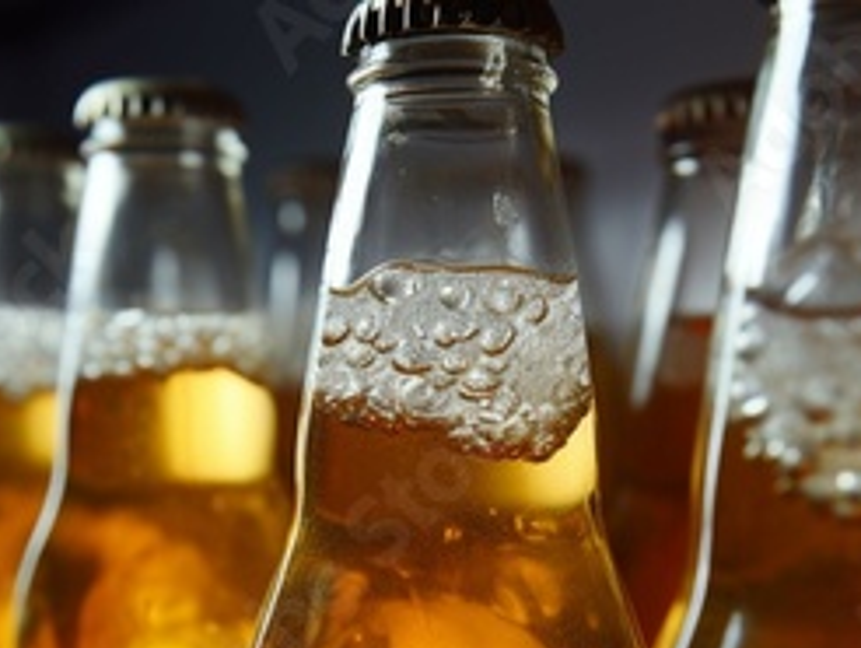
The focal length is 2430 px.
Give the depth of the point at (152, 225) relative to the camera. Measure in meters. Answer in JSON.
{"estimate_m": 0.464}
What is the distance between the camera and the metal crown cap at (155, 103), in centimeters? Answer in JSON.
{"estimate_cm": 45.0}
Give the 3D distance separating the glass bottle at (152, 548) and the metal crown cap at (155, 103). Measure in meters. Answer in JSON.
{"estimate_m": 0.083}
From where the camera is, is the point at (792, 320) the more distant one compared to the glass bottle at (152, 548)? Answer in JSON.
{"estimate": false}
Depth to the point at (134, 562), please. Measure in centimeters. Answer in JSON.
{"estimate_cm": 45.5}
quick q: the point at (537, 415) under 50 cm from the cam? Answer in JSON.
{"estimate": true}
